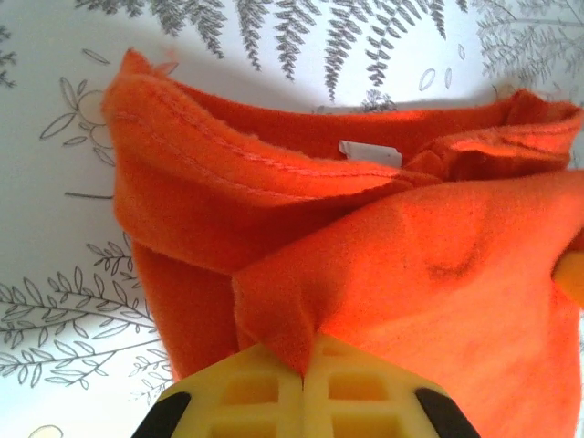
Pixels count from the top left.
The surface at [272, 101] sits 4.8 in from the camera.
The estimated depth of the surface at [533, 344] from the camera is 6.0 in.
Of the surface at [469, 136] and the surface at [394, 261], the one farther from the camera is the surface at [469, 136].
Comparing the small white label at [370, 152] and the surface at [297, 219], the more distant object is the small white label at [370, 152].
